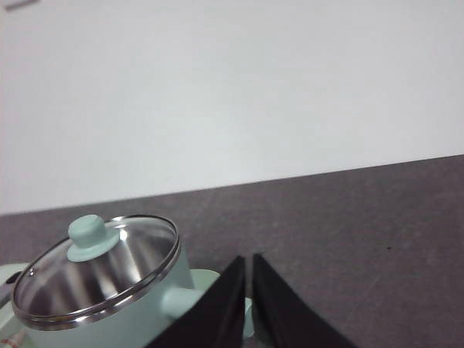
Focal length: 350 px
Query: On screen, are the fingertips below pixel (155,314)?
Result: No.
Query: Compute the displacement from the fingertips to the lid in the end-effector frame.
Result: 0.145 m to the left, 0.133 m down and 0.189 m forward to get there.
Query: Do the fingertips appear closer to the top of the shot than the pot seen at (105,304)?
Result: Yes.
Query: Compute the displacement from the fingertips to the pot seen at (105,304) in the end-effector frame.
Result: 0.113 m to the left, 0.117 m down and 0.118 m forward to get there.
